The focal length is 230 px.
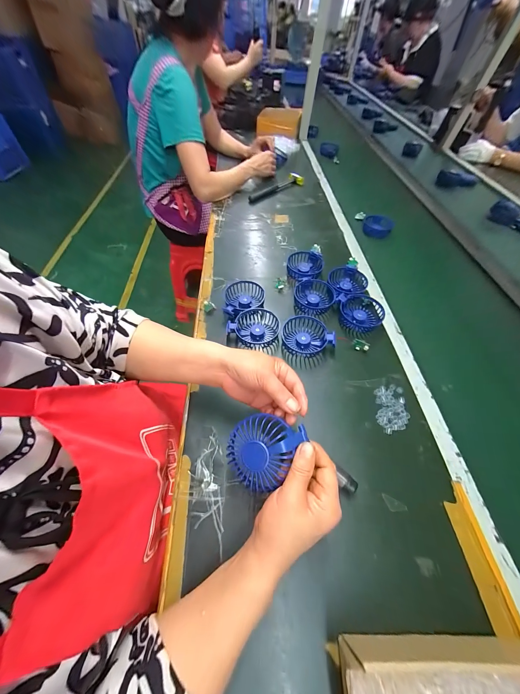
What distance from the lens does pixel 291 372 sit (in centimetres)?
32.8

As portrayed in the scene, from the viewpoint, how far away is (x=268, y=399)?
0.339 meters

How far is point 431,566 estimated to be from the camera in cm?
28.8

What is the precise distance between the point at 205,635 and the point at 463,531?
33.2 cm

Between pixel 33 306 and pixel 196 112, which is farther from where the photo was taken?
pixel 196 112

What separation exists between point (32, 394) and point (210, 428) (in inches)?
9.56

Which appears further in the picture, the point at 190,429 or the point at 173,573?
the point at 190,429

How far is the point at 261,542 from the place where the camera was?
232 millimetres

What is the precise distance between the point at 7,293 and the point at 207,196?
0.722 m

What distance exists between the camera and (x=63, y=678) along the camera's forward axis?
0.597ft

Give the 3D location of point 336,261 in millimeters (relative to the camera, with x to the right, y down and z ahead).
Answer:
(215, -240, 655)

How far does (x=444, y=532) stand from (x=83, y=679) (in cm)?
40.2

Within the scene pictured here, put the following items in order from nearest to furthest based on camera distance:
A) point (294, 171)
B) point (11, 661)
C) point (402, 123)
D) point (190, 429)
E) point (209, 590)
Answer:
1. point (11, 661)
2. point (209, 590)
3. point (190, 429)
4. point (294, 171)
5. point (402, 123)

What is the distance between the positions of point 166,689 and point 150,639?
4.1 centimetres

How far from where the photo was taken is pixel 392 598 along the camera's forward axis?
27.1cm

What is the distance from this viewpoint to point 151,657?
208 millimetres

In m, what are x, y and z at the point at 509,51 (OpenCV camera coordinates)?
(1.040, -1.232, 0.976)

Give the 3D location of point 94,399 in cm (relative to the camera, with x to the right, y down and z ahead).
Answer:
(-17.0, 5.4, 24.1)

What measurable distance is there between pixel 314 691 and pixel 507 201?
4.250 ft

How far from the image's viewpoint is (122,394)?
0.950ft

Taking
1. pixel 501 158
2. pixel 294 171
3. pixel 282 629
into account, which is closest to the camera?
pixel 282 629

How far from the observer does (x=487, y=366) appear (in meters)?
0.614

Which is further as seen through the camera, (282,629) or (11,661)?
(282,629)
